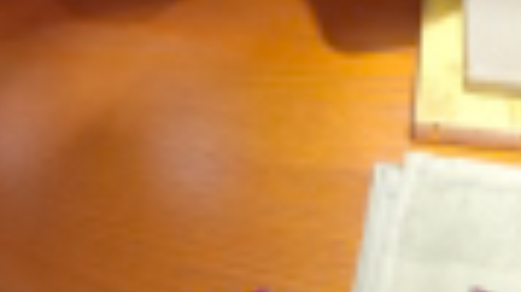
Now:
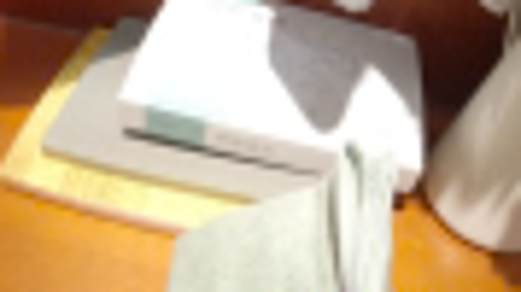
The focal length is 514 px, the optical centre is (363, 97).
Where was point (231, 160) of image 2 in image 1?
out of view
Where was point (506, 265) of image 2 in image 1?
out of view
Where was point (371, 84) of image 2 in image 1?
out of view
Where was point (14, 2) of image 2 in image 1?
out of view
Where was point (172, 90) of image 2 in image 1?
out of view
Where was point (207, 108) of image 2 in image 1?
out of view
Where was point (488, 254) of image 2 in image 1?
out of view
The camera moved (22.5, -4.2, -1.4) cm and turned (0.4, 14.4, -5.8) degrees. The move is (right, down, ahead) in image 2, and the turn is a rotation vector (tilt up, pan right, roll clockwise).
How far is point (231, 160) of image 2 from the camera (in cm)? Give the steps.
Same point in image 1: out of view, so can't triangulate
Depth by eye ≈ 36.3 cm
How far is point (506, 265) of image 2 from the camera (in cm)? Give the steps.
Same point in image 1: out of view, so can't triangulate
Depth by eye ≈ 38.9 cm
